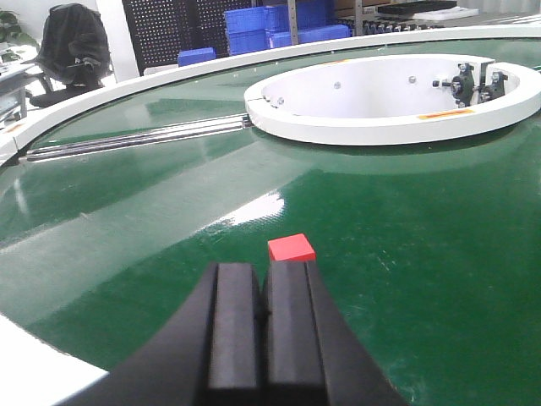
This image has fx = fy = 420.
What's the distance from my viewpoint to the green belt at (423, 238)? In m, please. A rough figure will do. Its depth is about 0.42m.
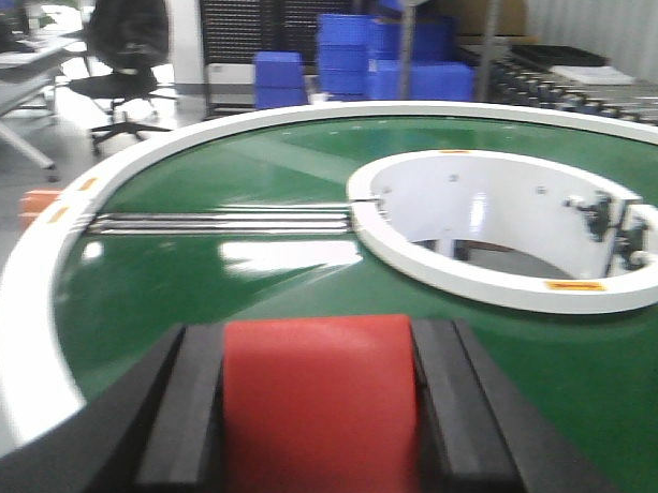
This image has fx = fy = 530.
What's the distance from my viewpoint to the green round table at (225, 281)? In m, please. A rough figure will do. Its depth is about 0.82m.
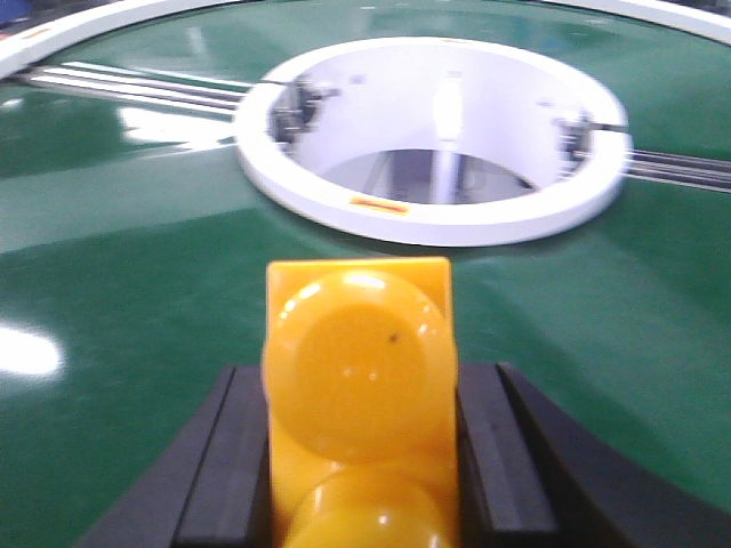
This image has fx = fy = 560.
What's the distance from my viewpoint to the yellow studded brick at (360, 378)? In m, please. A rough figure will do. Its depth is about 0.09m.
